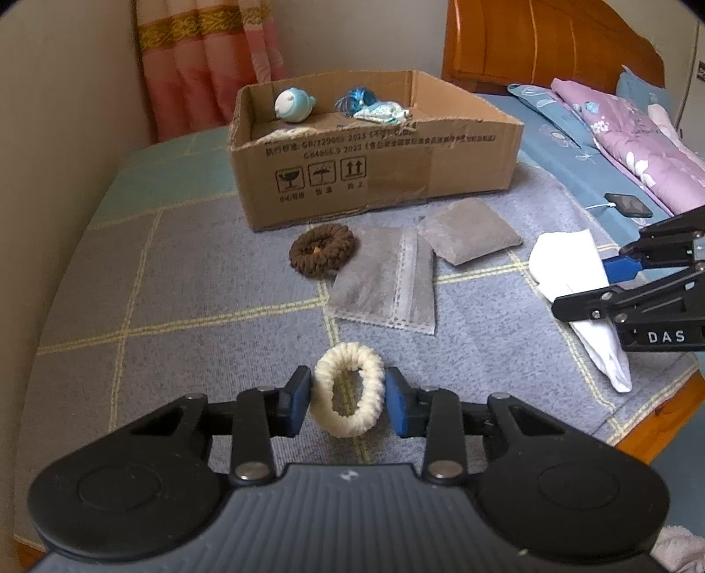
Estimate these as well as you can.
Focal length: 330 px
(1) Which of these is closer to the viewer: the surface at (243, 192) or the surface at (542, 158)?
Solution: The surface at (243, 192) is closest.
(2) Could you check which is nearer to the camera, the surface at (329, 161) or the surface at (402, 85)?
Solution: The surface at (329, 161).
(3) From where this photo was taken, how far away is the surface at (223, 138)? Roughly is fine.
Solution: Maybe 395 mm.
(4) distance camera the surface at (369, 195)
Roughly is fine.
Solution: The camera is 261 mm from the surface at (369, 195).
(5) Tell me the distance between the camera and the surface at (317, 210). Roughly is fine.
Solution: It's roughly 258 mm from the lens.
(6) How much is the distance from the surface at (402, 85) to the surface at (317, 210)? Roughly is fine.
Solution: I get 308 mm.
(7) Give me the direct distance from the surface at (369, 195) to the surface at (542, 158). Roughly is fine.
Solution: The distance is about 678 mm.
